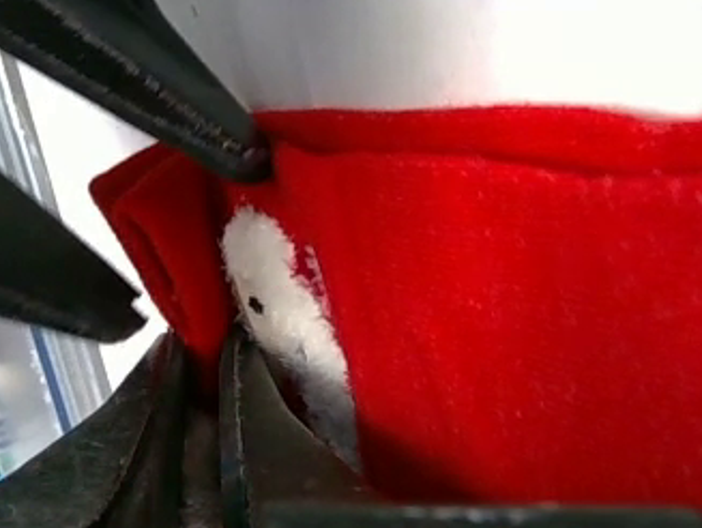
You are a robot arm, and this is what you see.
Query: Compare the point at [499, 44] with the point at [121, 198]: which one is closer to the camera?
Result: The point at [499, 44]
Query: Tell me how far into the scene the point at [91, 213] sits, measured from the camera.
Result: 23.6 cm
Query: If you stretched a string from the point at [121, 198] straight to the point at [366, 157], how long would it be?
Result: 4.9 cm
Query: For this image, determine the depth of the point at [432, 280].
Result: 10.0 cm
